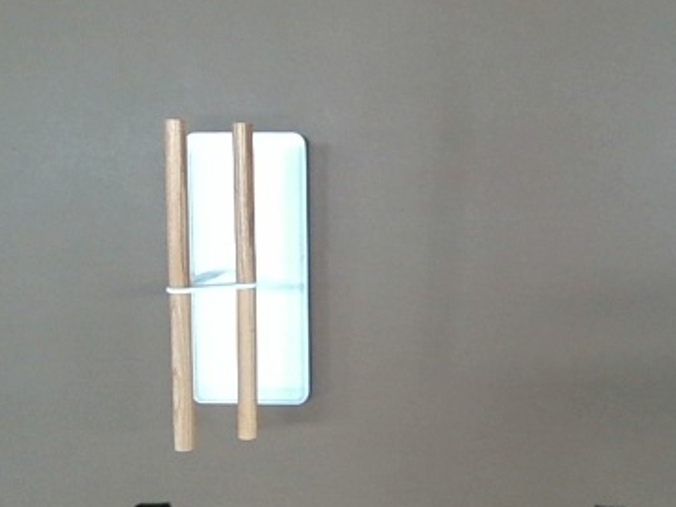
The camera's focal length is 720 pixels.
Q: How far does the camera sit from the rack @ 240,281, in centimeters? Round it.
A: Looks like 57 cm.
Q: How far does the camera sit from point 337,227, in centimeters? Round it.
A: Looks like 65 cm.
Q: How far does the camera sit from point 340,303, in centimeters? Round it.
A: Looks like 65 cm.
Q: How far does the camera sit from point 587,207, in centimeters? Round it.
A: Looks like 62 cm.
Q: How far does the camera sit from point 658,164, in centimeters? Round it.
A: Looks like 61 cm.
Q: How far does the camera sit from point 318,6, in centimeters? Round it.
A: Looks like 64 cm.
